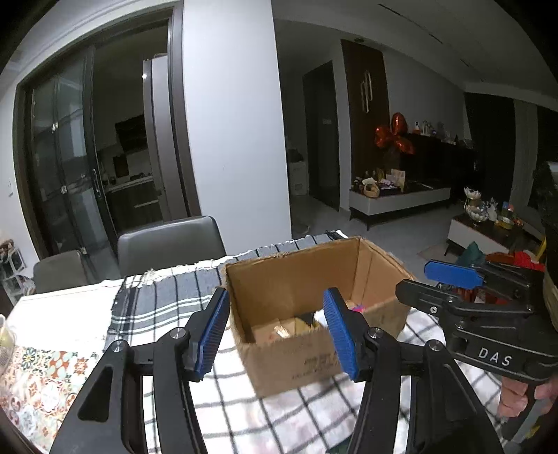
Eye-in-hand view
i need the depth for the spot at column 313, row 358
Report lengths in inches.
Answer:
8.5 inches
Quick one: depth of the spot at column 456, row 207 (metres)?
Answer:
2.771 metres
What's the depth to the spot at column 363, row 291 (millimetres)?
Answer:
360 millimetres
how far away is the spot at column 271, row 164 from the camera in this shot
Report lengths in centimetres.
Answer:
132.0 centimetres
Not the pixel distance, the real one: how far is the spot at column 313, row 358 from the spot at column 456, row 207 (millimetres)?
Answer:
4101 millimetres
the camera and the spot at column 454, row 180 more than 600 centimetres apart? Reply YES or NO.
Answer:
NO
